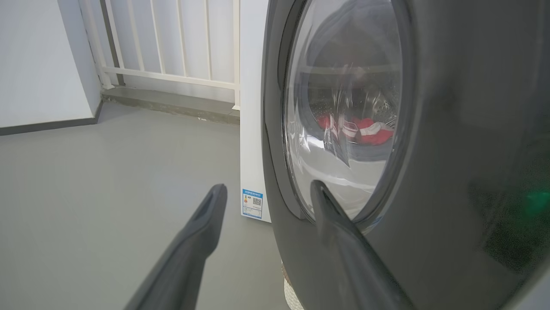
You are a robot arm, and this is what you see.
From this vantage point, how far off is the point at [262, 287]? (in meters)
0.511 m
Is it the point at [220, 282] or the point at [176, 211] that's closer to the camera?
the point at [220, 282]
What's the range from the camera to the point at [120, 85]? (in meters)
1.492 m
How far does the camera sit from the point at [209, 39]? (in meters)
1.162 m
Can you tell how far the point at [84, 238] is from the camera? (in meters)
0.584 m
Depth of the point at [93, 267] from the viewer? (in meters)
0.514 m
